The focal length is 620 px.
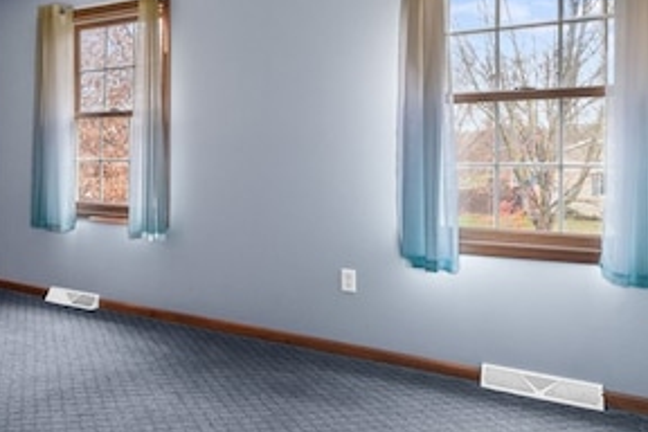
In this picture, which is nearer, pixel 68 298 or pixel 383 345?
pixel 383 345

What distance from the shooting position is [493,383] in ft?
10.6

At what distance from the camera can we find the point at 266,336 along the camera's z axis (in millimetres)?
3719

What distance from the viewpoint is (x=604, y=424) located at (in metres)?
2.92

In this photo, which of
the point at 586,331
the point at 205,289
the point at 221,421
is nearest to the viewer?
the point at 221,421

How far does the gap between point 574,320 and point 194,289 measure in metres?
2.03

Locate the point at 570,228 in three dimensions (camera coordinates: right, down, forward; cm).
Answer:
(106, 3, 320)

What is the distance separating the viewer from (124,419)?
248cm

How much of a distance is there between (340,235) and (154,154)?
4.20 feet

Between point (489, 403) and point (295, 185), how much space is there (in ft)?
4.64

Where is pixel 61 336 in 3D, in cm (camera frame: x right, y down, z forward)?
(-155, 72, 347)

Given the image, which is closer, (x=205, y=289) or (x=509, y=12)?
(x=509, y=12)

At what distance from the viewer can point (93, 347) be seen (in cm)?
333

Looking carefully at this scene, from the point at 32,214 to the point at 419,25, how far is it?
296 centimetres

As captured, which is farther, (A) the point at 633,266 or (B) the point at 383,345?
(B) the point at 383,345

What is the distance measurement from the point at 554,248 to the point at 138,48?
259cm

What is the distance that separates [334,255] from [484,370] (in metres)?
0.89

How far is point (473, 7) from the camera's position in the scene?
10.6 ft

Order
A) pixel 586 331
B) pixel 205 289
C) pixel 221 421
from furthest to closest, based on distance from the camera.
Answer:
pixel 205 289 → pixel 586 331 → pixel 221 421

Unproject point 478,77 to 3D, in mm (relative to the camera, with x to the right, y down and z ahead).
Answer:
(710, -693, 3245)

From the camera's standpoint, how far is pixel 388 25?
3.33 meters

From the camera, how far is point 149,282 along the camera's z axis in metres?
4.02

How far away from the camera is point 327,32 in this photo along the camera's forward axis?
3449mm
